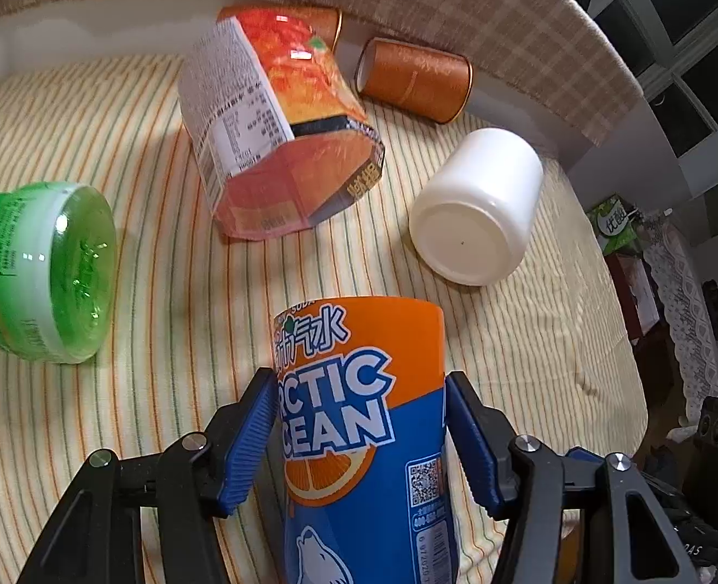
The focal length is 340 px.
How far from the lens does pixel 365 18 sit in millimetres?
206

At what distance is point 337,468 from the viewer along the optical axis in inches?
3.33

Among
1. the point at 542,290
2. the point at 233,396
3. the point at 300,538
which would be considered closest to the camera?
the point at 300,538

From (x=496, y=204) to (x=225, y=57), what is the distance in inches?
5.73

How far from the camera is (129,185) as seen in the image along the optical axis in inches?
5.63

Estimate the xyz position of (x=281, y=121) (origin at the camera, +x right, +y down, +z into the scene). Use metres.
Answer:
(-0.026, -0.058, 0.102)

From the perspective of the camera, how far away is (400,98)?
0.25 m

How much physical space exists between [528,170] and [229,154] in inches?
6.98

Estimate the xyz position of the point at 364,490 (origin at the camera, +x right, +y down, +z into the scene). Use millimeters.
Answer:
(1, 54, 81)

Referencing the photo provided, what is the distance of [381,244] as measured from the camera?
0.20 meters

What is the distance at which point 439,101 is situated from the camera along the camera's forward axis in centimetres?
24.6

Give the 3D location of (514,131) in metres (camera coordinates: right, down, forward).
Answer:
(0.202, -0.208, 0.370)

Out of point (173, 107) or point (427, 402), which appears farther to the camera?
point (173, 107)

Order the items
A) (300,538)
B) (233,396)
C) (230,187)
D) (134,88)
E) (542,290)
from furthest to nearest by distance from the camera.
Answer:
(542,290), (134,88), (233,396), (230,187), (300,538)

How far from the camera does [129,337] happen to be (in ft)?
0.40

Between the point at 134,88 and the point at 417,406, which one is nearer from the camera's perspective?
the point at 417,406

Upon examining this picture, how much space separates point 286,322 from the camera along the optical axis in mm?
107

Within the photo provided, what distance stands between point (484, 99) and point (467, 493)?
37.2 cm

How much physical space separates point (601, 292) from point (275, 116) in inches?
15.50

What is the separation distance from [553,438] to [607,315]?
0.652ft

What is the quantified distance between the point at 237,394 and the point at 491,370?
0.15 metres

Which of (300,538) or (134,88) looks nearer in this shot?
(300,538)

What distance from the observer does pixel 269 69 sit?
0.11 meters
